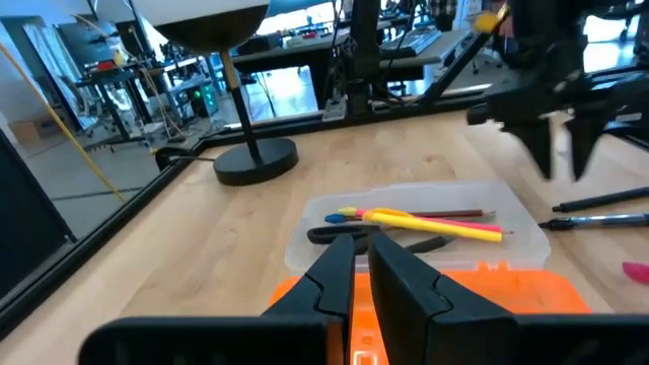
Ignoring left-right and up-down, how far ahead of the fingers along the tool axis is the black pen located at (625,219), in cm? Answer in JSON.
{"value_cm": 17.5}
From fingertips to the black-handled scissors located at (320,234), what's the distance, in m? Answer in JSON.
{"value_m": 0.238}
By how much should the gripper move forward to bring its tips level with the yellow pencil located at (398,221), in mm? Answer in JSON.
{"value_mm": 210}
